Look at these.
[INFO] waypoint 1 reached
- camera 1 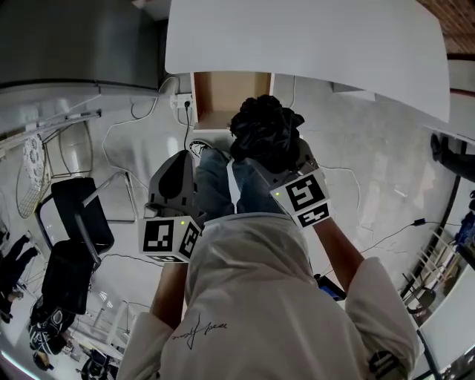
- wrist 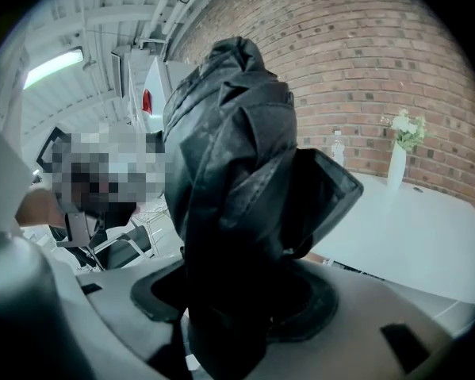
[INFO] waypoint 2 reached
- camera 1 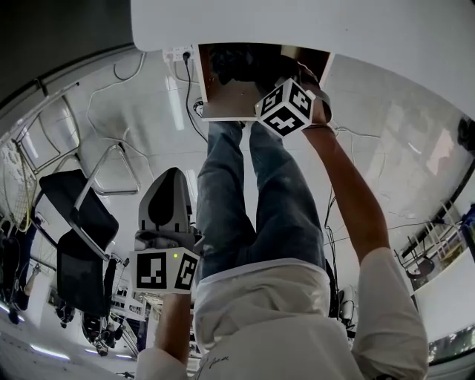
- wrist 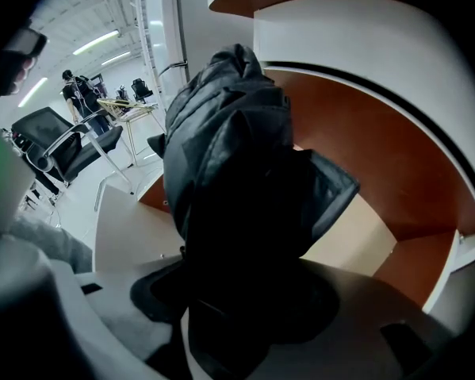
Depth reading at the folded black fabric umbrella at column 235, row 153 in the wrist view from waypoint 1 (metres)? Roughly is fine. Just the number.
0.06
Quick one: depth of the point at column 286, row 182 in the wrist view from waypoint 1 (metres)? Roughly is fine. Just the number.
0.08
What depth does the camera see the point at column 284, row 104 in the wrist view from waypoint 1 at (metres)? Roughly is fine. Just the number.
0.07
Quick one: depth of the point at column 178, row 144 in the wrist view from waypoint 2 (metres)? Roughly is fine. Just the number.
0.08
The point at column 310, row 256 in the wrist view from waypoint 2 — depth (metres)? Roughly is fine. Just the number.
0.13
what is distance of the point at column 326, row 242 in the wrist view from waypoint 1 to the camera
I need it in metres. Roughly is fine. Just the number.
0.25
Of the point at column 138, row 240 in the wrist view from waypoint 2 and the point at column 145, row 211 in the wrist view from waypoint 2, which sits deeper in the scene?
point at column 145, row 211 in the wrist view from waypoint 2
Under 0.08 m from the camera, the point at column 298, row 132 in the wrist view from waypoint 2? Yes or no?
no
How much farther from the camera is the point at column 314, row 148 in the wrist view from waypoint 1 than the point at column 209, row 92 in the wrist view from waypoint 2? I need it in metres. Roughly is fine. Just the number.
0.58
